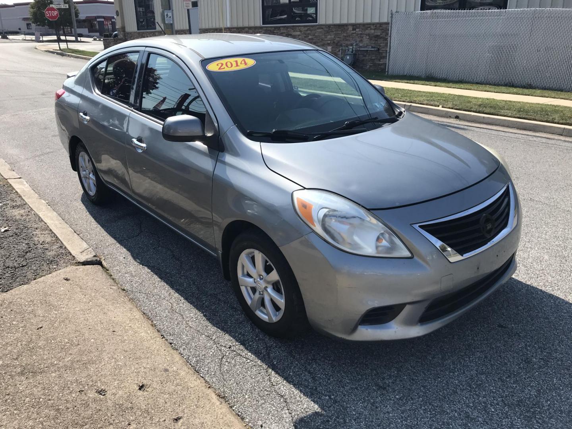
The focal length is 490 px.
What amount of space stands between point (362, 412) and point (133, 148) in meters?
2.73

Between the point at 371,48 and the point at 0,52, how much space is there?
26187 millimetres

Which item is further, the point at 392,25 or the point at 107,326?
the point at 392,25

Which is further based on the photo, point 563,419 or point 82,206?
point 82,206

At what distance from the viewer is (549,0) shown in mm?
14133

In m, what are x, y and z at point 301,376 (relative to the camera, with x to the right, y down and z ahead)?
(0.09, 0.92, 2.78)

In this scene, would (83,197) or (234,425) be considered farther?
(83,197)

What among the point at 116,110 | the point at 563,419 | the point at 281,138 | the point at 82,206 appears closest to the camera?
the point at 563,419

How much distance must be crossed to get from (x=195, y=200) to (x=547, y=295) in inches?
102

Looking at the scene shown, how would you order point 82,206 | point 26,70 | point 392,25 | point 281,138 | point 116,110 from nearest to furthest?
point 281,138, point 116,110, point 82,206, point 392,25, point 26,70

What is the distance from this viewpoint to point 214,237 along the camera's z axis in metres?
3.32

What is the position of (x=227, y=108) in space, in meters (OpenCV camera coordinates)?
(-0.40, -0.71, 3.29)

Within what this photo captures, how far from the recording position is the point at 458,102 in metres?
10.5

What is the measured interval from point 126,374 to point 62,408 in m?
0.37

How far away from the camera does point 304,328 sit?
2906mm

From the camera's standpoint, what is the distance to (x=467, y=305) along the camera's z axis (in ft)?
9.21

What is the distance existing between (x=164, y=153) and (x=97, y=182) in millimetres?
1770

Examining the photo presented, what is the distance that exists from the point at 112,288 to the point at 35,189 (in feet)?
9.70

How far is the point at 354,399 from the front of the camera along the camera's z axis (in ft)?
8.51

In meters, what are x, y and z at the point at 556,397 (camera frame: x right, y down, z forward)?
(1.42, 0.96, 2.56)

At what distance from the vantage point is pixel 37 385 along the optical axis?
2.71 metres

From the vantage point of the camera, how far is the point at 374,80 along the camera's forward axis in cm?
1459

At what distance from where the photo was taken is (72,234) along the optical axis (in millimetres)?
4578
